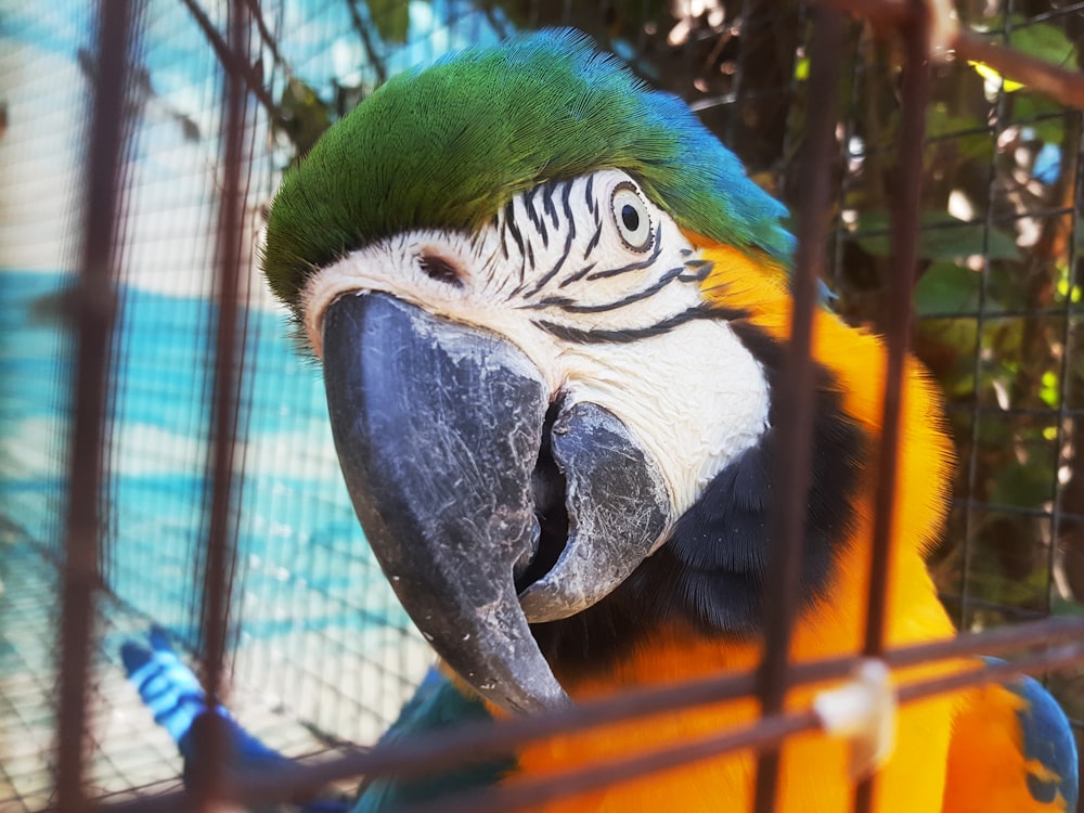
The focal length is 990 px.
[INFO] the white plastic clip at 862,715 depth value: 14cm.
[INFO] gripper opening for the white plastic clip at 862,715: 1cm.
